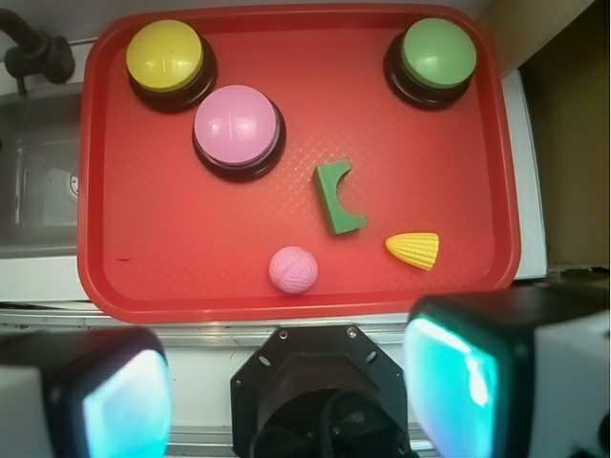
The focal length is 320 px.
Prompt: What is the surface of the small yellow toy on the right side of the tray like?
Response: Ridged, with lengthwise grooves

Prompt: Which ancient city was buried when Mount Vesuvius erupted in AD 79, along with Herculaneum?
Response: Pompeii was buried along with Herculaneum.

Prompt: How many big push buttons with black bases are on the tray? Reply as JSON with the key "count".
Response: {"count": 3}

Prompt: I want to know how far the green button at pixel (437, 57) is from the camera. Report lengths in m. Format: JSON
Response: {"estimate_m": 0.278}

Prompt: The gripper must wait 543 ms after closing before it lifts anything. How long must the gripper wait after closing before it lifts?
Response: 543 ms

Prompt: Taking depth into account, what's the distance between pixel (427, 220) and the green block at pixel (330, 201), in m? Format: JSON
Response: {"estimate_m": 0.098}

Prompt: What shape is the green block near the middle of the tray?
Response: An arch, like a bridge

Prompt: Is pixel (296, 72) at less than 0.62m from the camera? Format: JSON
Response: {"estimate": true}

